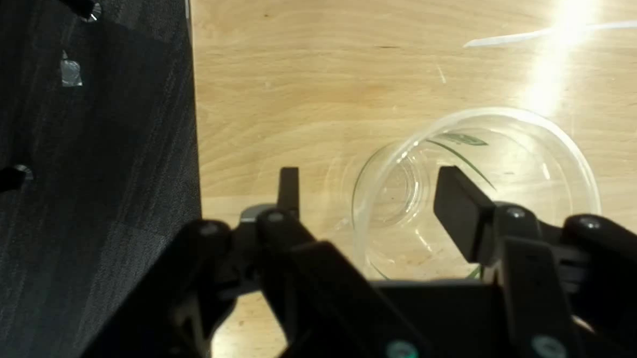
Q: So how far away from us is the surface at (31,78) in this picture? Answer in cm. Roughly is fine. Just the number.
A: 99
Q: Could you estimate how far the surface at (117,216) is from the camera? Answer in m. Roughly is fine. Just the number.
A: 1.08
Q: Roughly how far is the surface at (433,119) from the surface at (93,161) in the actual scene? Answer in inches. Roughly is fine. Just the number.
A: 41
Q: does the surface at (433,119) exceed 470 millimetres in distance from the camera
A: no
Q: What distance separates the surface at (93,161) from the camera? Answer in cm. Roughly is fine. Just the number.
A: 105
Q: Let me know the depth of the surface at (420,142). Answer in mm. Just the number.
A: 245
